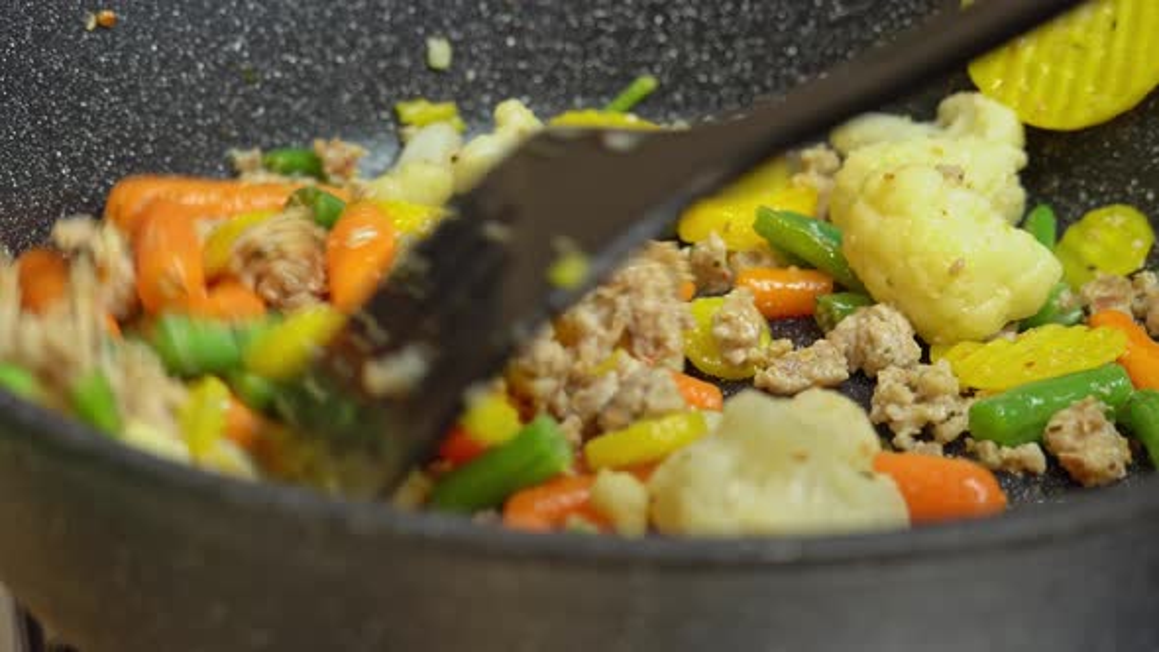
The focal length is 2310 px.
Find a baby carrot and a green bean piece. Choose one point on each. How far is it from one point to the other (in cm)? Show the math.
Baby carrot: pixel (941, 486), depth ≈ 41.8 cm
Green bean piece: pixel (1044, 403), depth ≈ 45.6 cm
Offset in the image plane ≈ 2.9 cm
Depth offset = 45.6 - 41.8 = 3.8 cm
Total distance = √(offset in the image plane² + depth offset²) = √(2.9² + 3.8²) = 4.8 cm
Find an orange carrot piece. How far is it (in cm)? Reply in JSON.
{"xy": [195, 197], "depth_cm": 49.2}
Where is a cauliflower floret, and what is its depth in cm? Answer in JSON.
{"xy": [778, 472], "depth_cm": 38.0}
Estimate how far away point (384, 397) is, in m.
0.365
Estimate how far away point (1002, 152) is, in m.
0.506
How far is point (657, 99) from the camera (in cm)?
54.9
